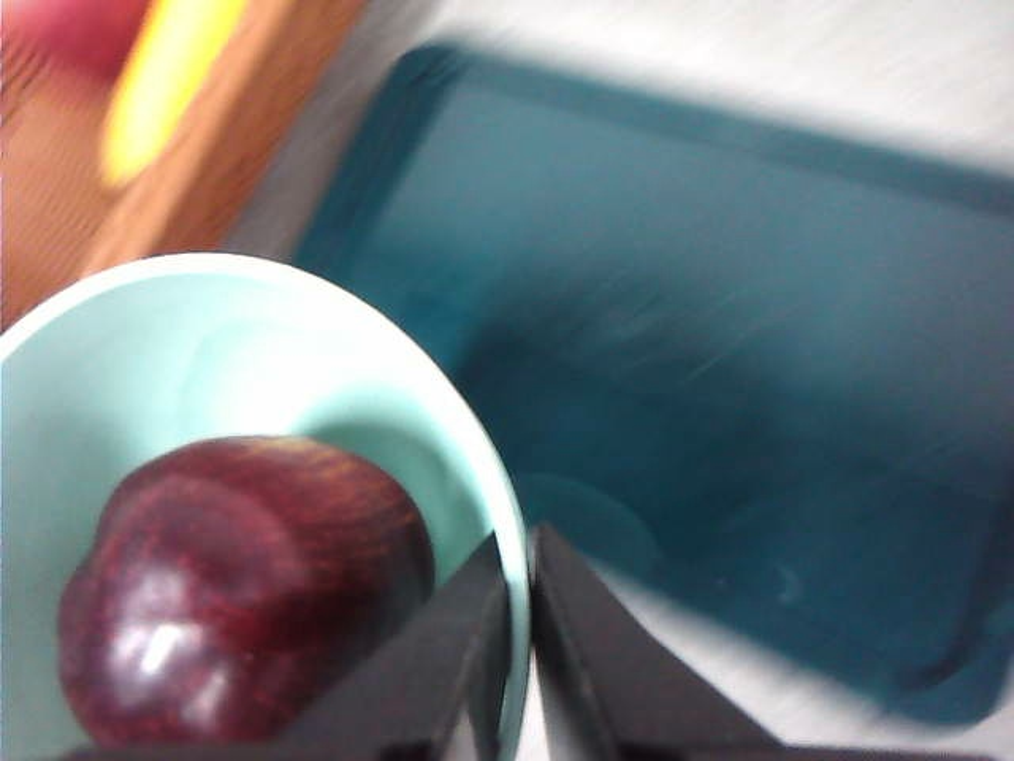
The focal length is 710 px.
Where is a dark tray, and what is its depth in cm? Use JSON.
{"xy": [723, 332], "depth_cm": 23.1}
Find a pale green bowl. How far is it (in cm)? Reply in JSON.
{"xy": [163, 352], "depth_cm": 14.8}
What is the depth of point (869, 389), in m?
0.215
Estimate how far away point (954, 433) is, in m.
0.206
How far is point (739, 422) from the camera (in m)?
0.222
